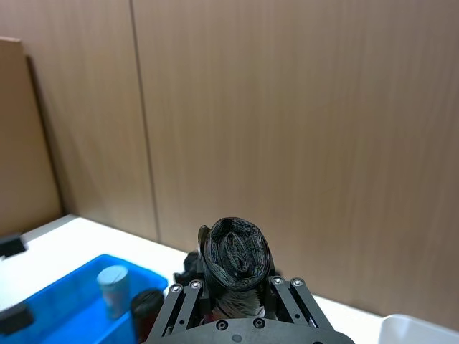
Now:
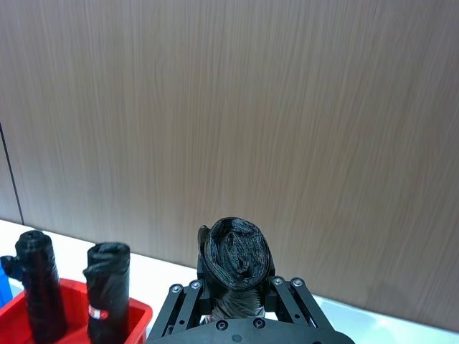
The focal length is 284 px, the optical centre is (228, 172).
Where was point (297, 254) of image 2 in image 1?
[445, 292]
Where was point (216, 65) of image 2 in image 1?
[353, 98]
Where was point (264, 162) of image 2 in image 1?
[404, 191]
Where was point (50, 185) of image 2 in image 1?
[185, 210]
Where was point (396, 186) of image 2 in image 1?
out of view
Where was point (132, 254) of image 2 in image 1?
hidden
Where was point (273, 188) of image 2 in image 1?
[415, 218]
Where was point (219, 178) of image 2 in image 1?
[351, 207]
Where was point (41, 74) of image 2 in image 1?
[186, 117]
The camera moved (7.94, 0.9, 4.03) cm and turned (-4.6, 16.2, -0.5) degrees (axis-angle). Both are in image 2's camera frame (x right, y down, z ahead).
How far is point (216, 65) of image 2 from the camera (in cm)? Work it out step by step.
In image 1: (353, 98)
Lens distortion: small
Without the rotation = (353, 98) rotated by (4.6, -16.2, 0.5) degrees = (268, 81)
Shift in x = 268 − 216 = 52 px
Pixels from centre = 268 − 228 = 40 px
Depth = (focal length × move right − pixels from centre × move ahead) ÷ shift = (284 × 7.94 − 40 × 4.03) ÷ 52 = (2254.96 − 161.2) ÷ 52 = 2093.76 ÷ 52 = 40.3 cm
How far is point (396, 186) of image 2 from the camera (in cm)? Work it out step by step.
In image 1: out of view, so can't triangulate
Depth ≈ 39.5 cm
